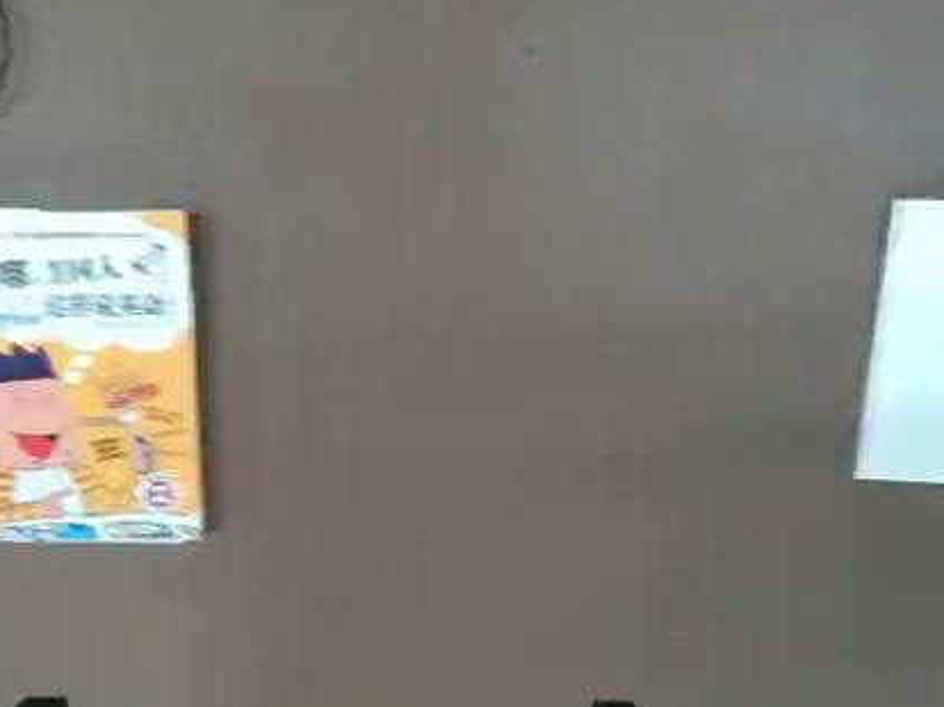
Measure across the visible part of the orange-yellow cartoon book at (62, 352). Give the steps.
True size ~ 23.5 cm
Edge pixels: (56, 212), (71, 540)
Size in pixels = sqrt((71 - 56)**2 + (540 - 212)**2) = 328 px
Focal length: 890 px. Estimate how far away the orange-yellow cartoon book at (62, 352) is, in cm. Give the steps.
Depth = focal length * true size / size in pixels = 890 * 23.5 / 328 = 63.8 cm
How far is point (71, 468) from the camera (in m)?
0.640
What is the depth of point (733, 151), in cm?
63.5
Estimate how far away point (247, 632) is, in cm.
69.0
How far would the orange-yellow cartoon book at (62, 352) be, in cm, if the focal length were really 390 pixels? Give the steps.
Depth = focal length * true size / size in pixels = 390 * 23.5 / 328 = 27.9 cm
